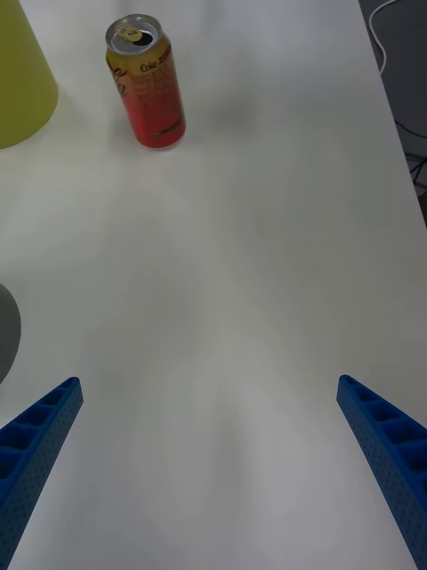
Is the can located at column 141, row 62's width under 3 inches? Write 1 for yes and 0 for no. 1
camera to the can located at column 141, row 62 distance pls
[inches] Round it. 12 inches.
